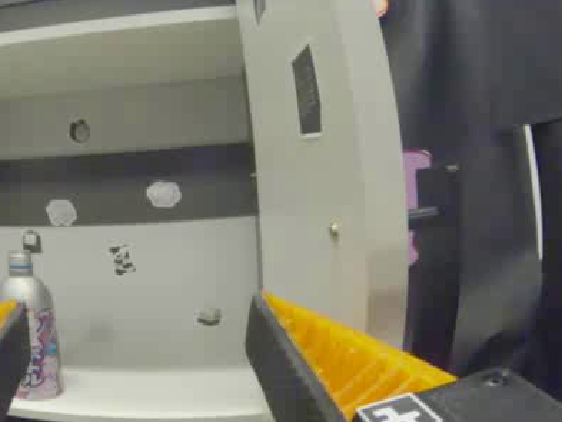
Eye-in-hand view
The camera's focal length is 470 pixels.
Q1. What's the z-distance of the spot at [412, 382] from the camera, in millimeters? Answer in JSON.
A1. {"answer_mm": 106}

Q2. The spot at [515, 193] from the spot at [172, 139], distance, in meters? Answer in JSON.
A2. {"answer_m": 0.818}

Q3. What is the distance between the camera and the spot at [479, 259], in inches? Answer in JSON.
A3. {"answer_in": 39.7}

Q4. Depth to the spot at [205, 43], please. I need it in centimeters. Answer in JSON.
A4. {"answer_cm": 46.6}

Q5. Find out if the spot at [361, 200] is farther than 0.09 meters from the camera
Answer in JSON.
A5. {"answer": true}

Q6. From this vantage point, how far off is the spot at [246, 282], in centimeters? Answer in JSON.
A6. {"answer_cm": 69.9}

